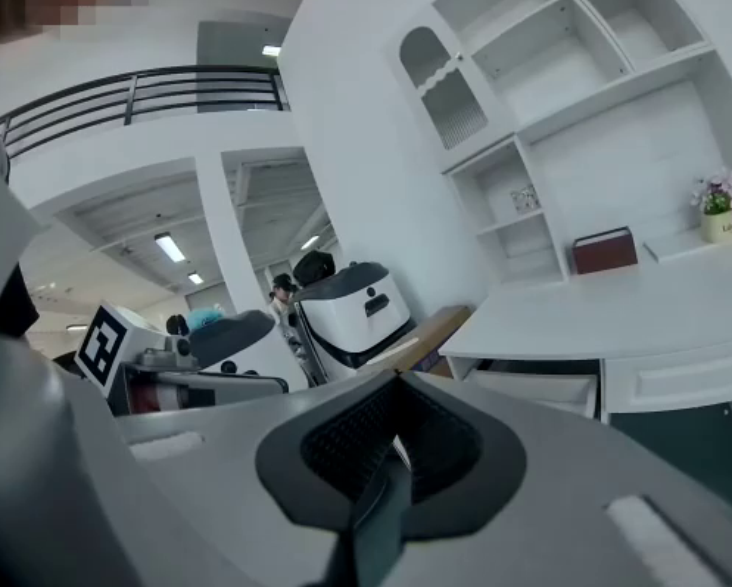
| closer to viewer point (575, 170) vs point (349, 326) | point (575, 170) |
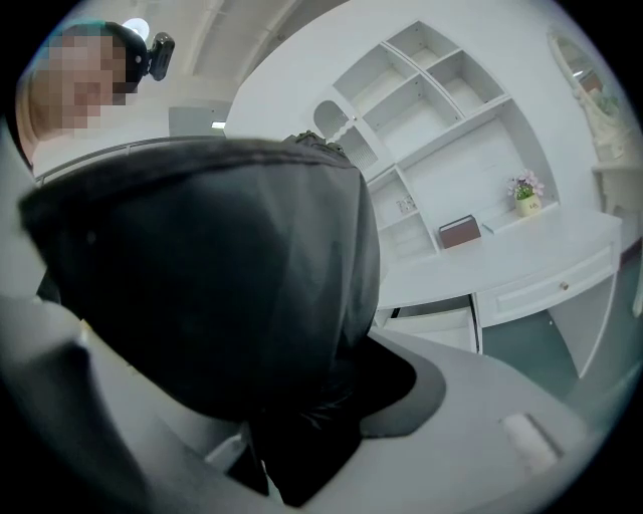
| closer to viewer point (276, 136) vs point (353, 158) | point (353, 158) |
